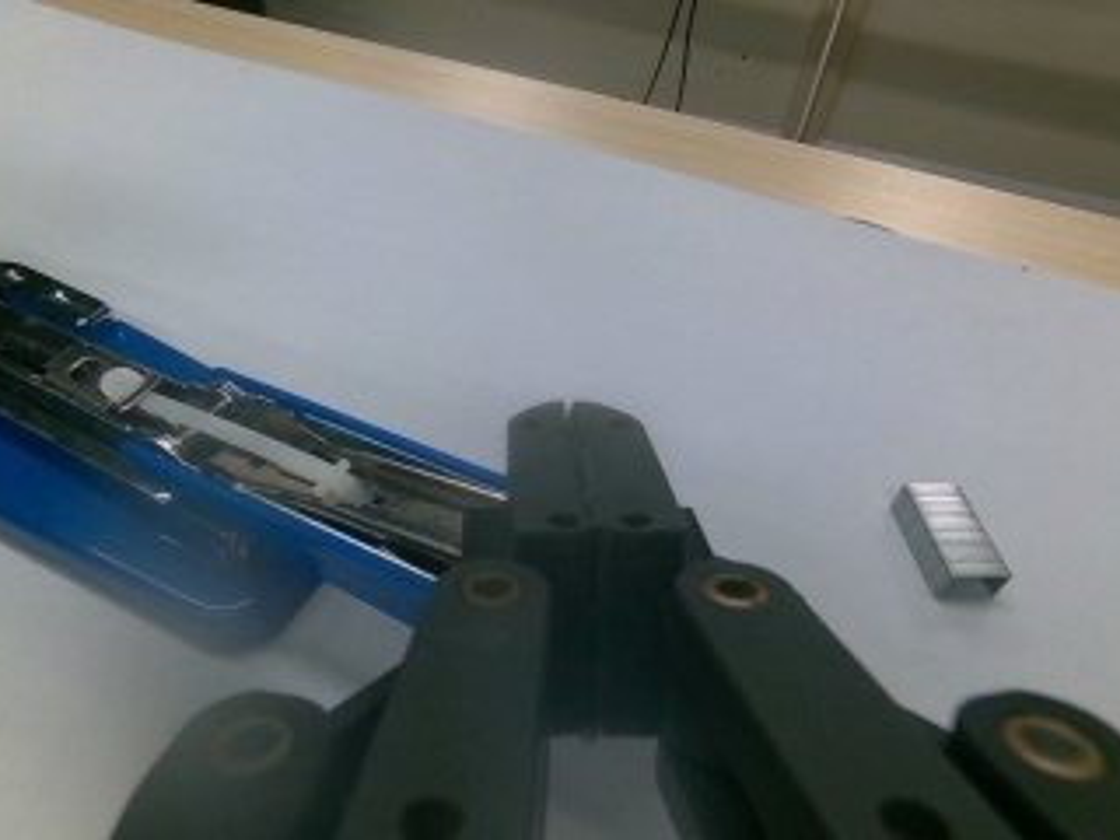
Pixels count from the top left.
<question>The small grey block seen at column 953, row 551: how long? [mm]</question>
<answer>about 26 mm</answer>
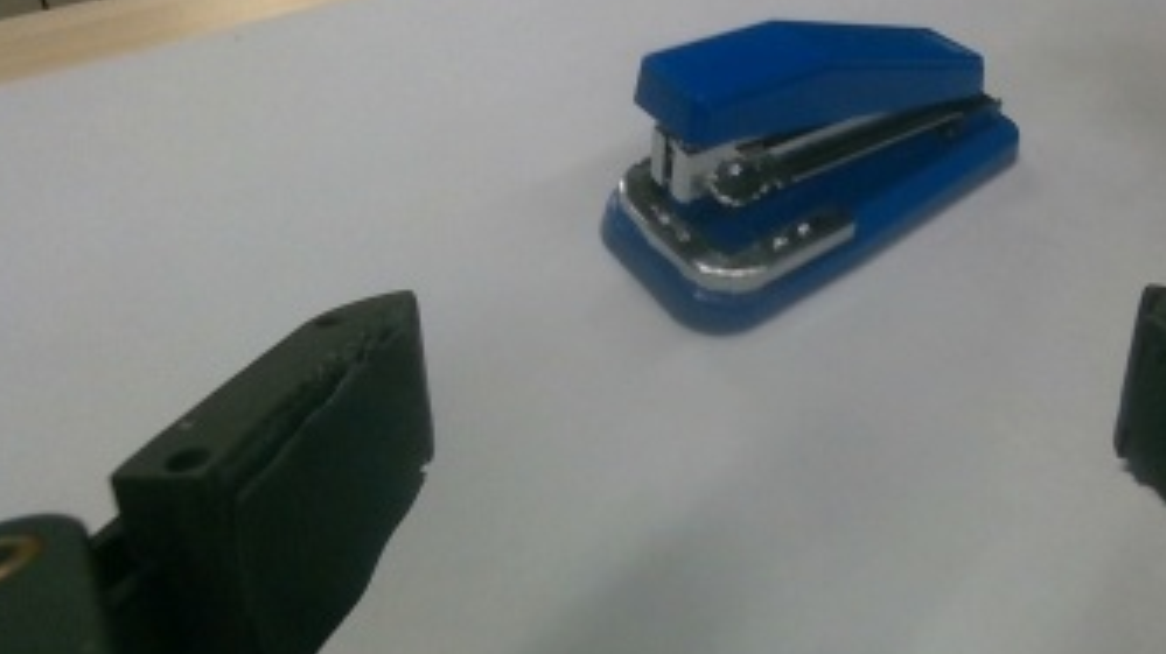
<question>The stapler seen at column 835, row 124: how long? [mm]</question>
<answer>about 115 mm</answer>
